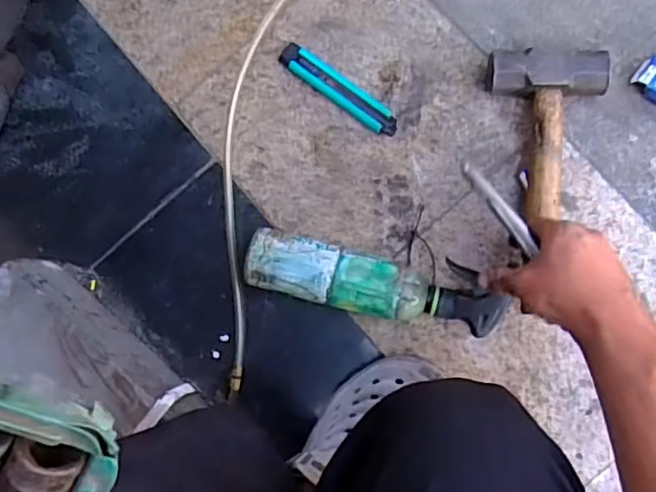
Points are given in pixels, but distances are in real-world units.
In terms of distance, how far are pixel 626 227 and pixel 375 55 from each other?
1.065 feet

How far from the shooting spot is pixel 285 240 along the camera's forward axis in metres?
0.633

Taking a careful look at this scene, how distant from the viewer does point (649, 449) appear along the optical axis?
0.383 metres

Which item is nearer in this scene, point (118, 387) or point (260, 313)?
point (118, 387)

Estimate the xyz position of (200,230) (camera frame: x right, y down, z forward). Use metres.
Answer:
(-0.142, -0.017, 0.686)

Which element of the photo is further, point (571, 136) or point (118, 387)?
point (571, 136)

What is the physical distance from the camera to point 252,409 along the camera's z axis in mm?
670

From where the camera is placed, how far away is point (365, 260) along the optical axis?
62.3 centimetres

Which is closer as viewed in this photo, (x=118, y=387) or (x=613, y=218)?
(x=118, y=387)

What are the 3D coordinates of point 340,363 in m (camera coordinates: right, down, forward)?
(0.013, 0.126, 0.665)

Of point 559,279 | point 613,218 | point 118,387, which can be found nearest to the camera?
point 559,279

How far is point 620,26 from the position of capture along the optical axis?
66.2 cm

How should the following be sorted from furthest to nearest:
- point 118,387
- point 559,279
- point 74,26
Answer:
point 74,26 > point 118,387 > point 559,279

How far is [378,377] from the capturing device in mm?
611

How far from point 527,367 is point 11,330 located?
1.714 feet

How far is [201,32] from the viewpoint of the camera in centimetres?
72.4

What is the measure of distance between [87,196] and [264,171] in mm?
212

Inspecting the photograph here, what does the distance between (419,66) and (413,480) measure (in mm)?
465

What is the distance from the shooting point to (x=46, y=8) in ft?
2.458

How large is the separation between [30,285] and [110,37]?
31.4cm

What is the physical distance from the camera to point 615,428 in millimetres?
417

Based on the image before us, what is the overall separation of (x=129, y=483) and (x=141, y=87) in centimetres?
47.0

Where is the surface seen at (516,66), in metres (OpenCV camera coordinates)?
(0.191, -0.183, 0.630)
